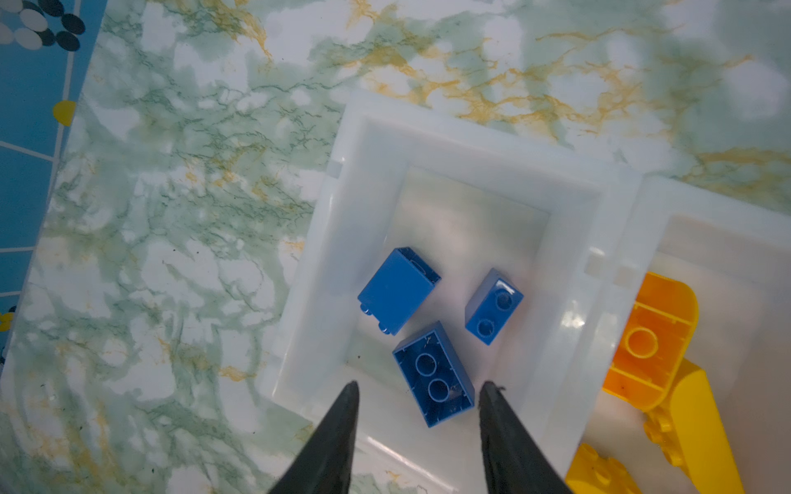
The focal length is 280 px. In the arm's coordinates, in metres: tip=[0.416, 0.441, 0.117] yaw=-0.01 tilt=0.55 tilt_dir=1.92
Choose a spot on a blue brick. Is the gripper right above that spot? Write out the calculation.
Blue brick: pixel (399, 287)
Spot straight below the gripper: (441, 333)
Error right in the image: about -0.022 m
Error up in the image: about 0.028 m
Image right, in the arm's axes = (cos(yaw), sin(yaw)) = (cos(-0.01), sin(-0.01)) = (1.000, -0.010)
Image up, in the arm's axes = (-sin(yaw), cos(yaw)) = (0.010, 1.000)
Move = error right * image right + error up * image up = -0.022 * (1.000, -0.010) + 0.028 * (0.010, 1.000) = (-0.022, 0.028) m
Goal = tip + move = (0.416, 0.441) + (-0.022, 0.028) = (0.394, 0.469) m
Distance to move = sqrt((-0.022)^2 + 0.028^2) = 0.036 m
Lined up (within 0.02 m)? 0.036 >= 0.02, so no
